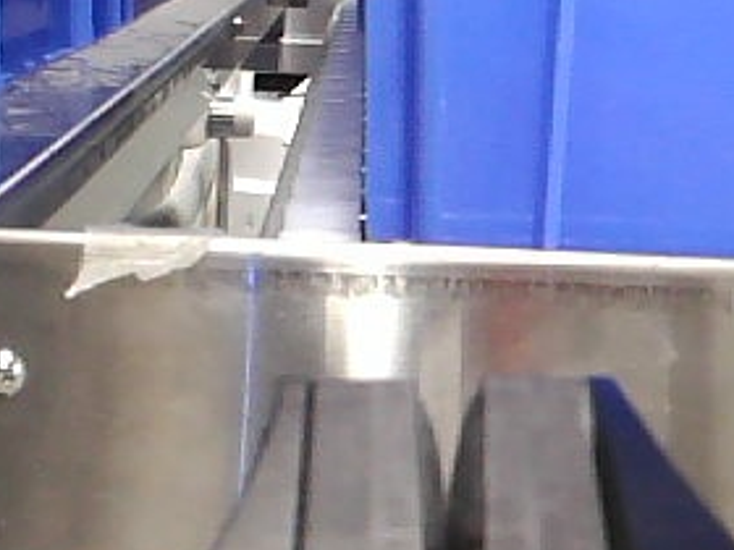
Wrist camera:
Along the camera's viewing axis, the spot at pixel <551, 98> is 25 cm out.
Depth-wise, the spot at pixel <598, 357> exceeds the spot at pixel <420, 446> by 15 cm.
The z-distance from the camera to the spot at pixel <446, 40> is 25 cm.
